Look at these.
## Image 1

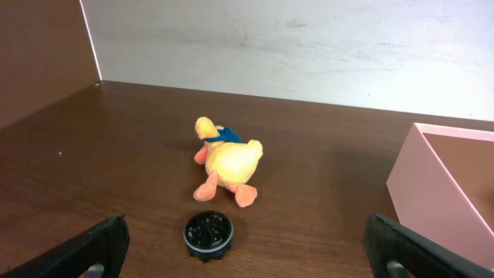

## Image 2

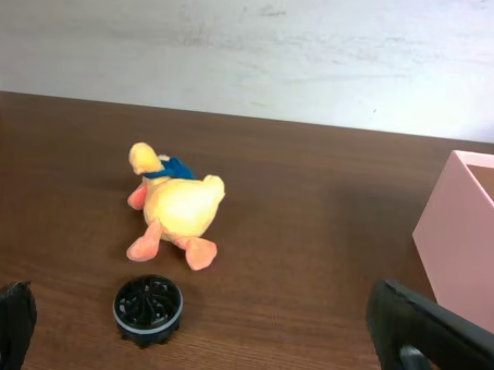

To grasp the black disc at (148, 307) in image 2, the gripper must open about 50 mm.
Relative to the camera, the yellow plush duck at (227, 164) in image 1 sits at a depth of 320 mm.
